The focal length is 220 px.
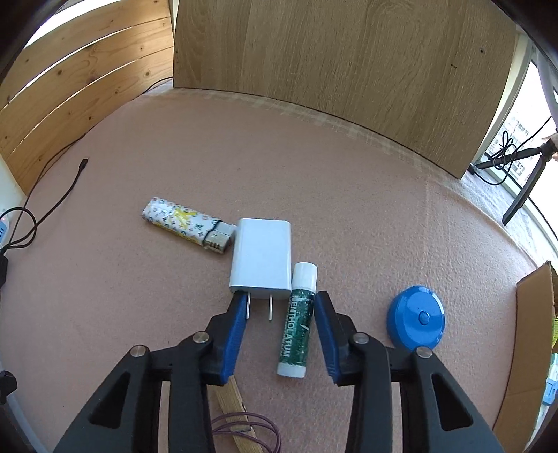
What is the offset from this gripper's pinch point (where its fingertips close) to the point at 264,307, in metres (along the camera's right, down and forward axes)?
(-0.011, 0.005, 0.002)

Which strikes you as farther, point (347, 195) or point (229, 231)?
point (347, 195)

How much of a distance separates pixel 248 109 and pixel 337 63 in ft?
0.47

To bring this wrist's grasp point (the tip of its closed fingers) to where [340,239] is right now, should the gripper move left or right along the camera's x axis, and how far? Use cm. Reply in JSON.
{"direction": "right", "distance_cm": 4.5}

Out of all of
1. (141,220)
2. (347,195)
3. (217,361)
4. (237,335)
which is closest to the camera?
(217,361)

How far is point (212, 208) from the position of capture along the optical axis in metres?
0.17

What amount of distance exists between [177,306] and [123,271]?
0.06 metres

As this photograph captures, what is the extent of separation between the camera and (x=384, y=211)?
179 millimetres

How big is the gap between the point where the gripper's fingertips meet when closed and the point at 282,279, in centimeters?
2.1

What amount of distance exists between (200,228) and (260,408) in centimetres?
12.6

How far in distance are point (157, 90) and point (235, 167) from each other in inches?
14.28

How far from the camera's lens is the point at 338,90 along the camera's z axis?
23.7 cm

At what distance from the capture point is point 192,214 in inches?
5.90

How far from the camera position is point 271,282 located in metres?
0.11

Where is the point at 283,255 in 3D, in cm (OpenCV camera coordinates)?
(0.2, 0.8, 12.3)

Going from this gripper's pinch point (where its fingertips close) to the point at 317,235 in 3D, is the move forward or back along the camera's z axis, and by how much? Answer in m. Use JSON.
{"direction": "forward", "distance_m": 0.031}

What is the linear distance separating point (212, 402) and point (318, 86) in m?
0.36

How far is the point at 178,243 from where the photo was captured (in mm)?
149

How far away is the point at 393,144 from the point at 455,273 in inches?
7.49

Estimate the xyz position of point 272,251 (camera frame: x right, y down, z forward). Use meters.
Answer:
(-0.004, 0.005, 0.124)

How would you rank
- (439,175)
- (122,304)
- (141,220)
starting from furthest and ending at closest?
(439,175) > (141,220) > (122,304)

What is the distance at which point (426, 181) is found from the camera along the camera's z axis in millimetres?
211

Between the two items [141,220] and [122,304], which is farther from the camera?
[141,220]

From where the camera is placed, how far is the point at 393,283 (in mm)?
144

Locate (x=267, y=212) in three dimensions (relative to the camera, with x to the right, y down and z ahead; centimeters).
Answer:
(-1.0, -2.3, 16.8)

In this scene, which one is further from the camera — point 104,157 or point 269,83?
point 269,83

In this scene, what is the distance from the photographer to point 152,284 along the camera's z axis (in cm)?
13.1
